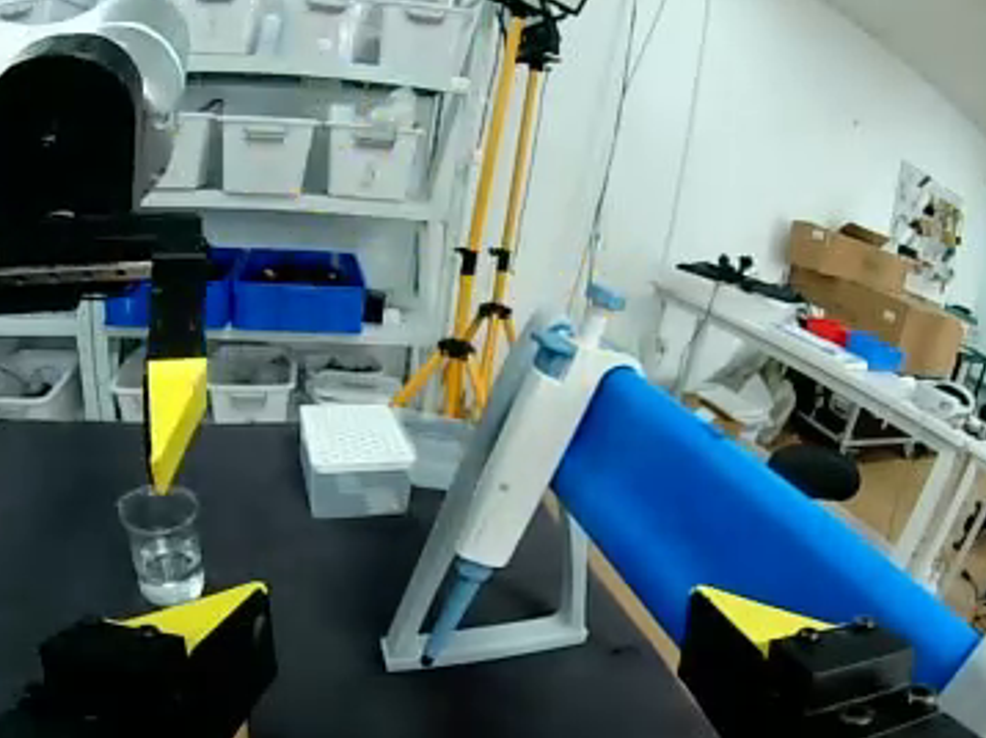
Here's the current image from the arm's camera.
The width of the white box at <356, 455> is 105 mm.
